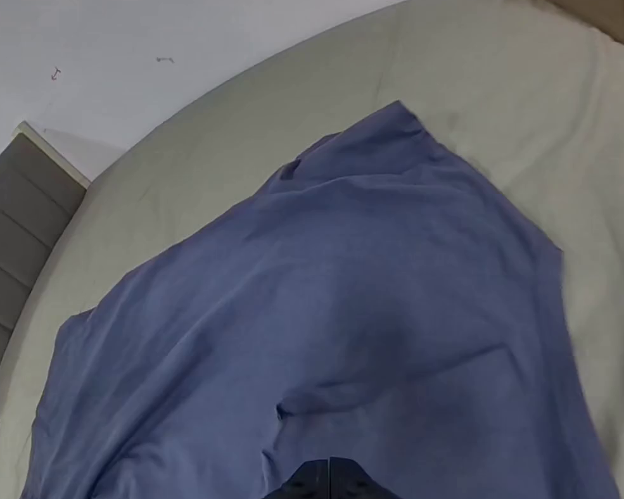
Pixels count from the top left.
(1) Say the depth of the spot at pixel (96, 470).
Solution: The depth is 27.0 centimeters.
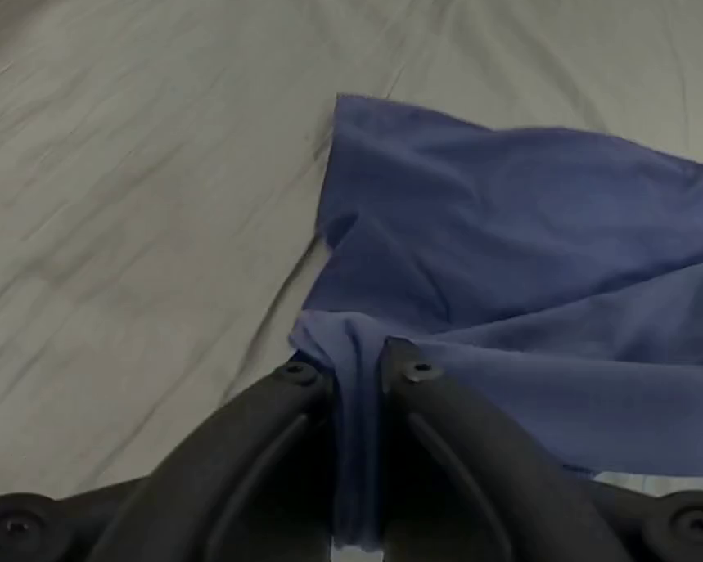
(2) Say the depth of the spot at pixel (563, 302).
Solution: The depth is 24.1 centimeters.
